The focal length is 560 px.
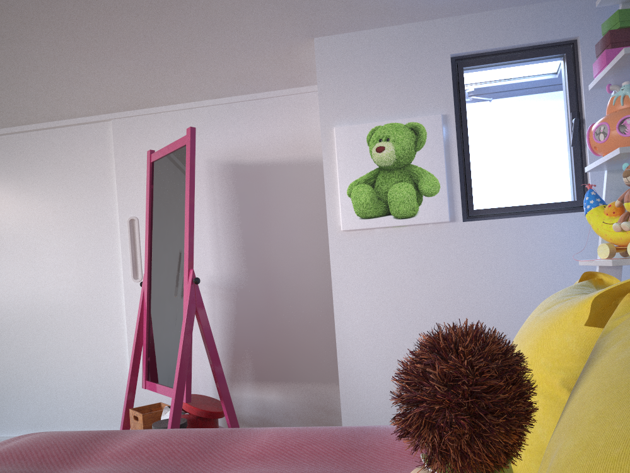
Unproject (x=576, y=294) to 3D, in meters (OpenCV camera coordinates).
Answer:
(0.49, 0.11, 1.03)

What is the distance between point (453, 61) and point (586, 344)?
184 cm

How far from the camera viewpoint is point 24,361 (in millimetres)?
3100

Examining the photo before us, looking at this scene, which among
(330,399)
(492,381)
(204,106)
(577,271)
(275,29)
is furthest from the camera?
(204,106)

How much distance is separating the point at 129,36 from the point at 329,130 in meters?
0.93

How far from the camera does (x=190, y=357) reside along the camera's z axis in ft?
7.41

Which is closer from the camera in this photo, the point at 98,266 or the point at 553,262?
the point at 553,262

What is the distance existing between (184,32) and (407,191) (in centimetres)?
115

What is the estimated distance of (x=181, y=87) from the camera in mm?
2799

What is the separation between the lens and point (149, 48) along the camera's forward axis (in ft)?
8.17

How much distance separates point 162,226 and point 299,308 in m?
0.77

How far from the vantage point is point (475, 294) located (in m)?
2.27

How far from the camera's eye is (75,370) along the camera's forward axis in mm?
3036

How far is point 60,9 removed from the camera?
7.34ft

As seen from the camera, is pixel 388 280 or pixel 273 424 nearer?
pixel 388 280

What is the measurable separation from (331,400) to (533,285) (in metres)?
1.13

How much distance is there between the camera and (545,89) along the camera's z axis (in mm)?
2313

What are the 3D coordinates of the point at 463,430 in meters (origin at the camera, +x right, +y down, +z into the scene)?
(0.16, 0.21, 0.58)

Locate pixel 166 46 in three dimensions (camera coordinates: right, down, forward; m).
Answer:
(-0.65, -0.82, 2.48)

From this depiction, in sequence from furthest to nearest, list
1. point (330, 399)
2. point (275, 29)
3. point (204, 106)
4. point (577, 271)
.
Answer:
point (204, 106) > point (330, 399) > point (275, 29) > point (577, 271)

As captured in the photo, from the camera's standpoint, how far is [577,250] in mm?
2204

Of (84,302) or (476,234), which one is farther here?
(84,302)

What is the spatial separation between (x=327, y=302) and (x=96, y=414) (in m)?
1.43
